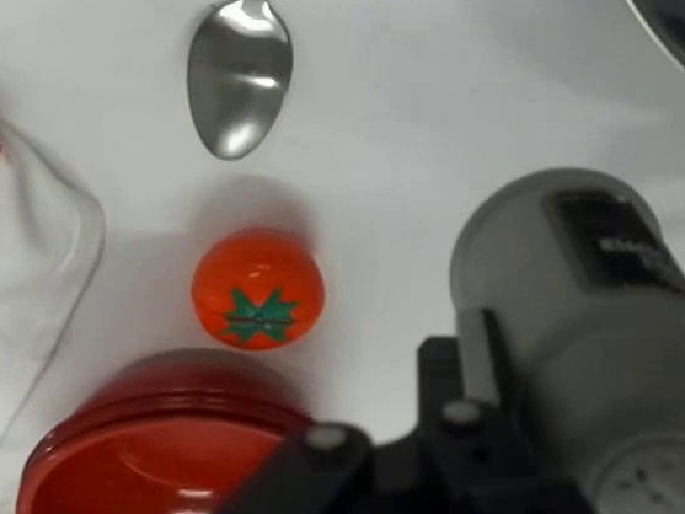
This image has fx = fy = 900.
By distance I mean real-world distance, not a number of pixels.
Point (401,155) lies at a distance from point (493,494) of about 30.7 centimetres.
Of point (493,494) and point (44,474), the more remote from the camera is point (44,474).
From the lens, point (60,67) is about 36.7 centimetres away.
